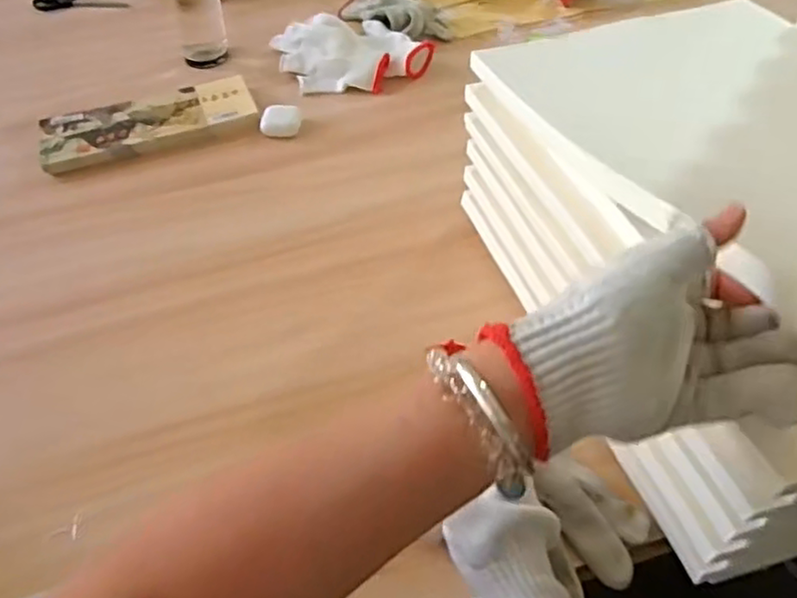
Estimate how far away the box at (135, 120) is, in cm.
83.7
